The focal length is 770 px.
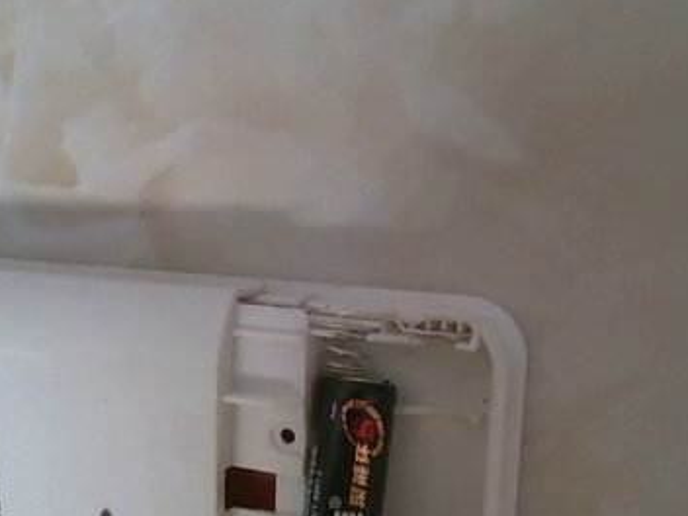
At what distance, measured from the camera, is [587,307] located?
9.6cm

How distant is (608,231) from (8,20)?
0.099 m

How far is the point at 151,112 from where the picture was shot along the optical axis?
4.66 inches

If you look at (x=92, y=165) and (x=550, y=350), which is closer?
(x=550, y=350)

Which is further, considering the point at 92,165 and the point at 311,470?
the point at 92,165

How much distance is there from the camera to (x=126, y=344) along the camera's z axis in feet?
0.336

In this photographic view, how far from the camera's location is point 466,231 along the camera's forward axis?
10.2 cm

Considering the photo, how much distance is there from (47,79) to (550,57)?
78 millimetres

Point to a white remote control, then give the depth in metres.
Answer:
(28,432), 0.108 metres

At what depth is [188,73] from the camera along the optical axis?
116mm

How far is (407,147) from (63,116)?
57mm

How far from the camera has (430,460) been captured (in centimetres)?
10.5

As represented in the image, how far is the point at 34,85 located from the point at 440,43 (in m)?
0.067

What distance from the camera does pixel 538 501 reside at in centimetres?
10.0

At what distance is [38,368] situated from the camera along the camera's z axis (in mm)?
107

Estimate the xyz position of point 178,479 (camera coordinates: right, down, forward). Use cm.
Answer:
(-2.2, 2.9, 10.0)

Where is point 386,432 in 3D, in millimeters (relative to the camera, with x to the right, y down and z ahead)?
(5, 22, 97)
